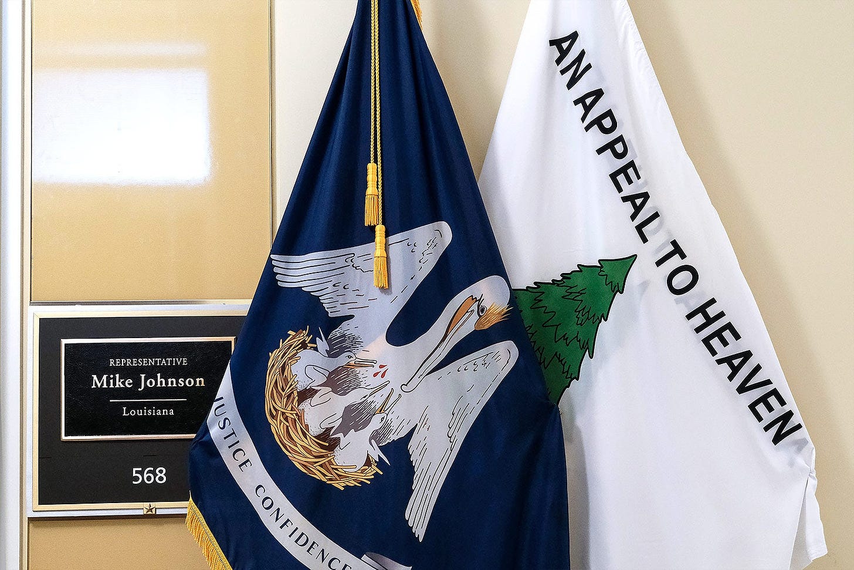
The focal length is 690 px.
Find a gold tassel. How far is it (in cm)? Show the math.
Location: (381, 260)
Endpoints: (380, 224), (381, 288)
Size in the image = sqrt((381 - 380)^2 + (288 - 224)^2) = 64 px
Actual size: about 7.9 cm
Depth = focal length * actual size / size in the image = 690 * 7.9 / 64 = 85.2 cm
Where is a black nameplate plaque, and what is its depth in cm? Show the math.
Location: (100, 411)
Endpoints: (50, 515), (183, 307)
Size in the image = sqrt((183 - 50)^2 + (515 - 307)^2) = 247 px
Actual size: about 33.5 cm
Depth = focal length * actual size / size in the image = 690 * 33.5 / 247 = 93.6 cm
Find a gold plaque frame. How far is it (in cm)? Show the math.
Location: (34, 397)
Endpoints: (44, 515), (145, 305)
Size in the image = sqrt((145 - 44)^2 + (515 - 305)^2) = 233 px
Actual size: about 31.7 cm
Depth = focal length * actual size / size in the image = 690 * 31.7 / 233 = 93.9 cm
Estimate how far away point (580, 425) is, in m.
0.89
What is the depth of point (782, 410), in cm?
87.2
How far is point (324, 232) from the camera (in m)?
0.85
